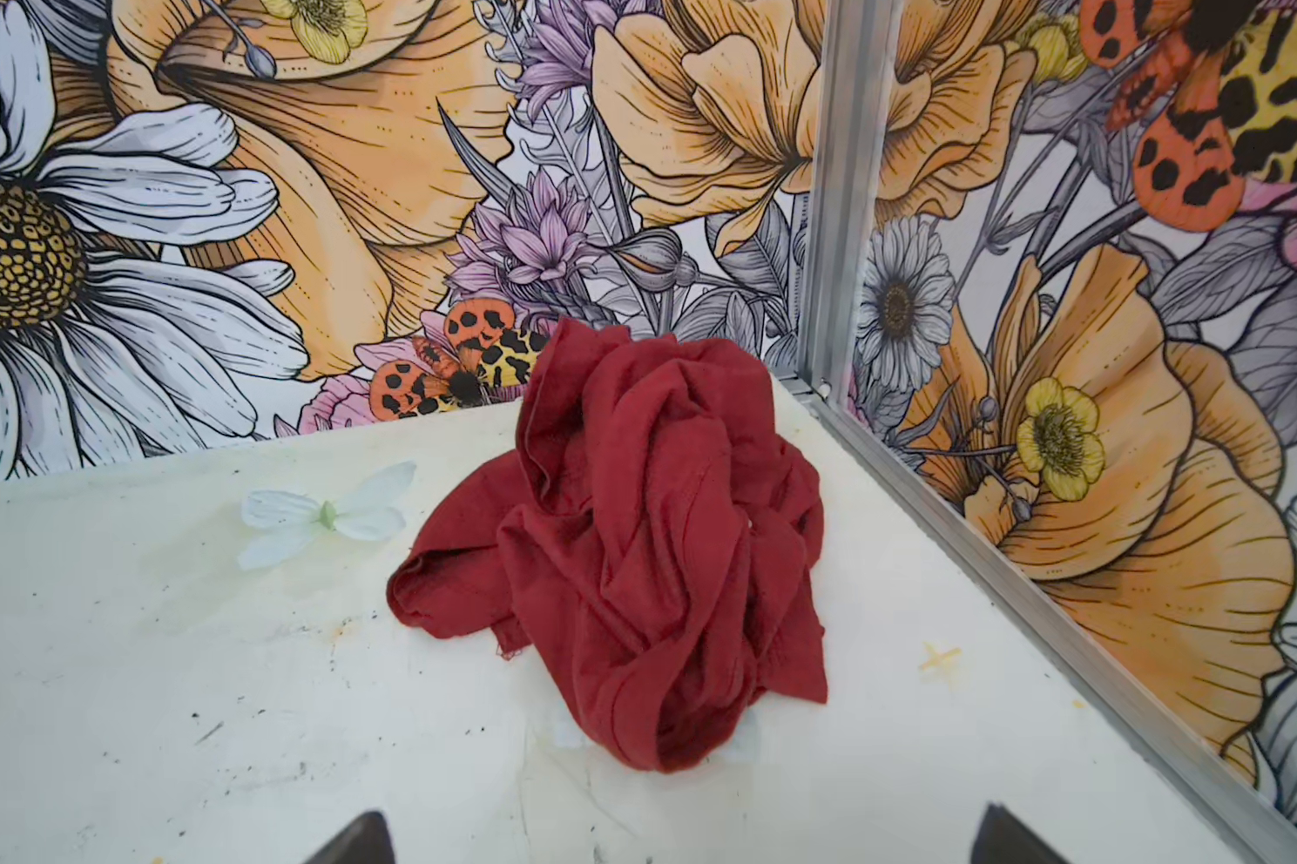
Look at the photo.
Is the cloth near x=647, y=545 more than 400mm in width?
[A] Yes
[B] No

[B]

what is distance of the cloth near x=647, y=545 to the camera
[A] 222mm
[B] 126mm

[A]

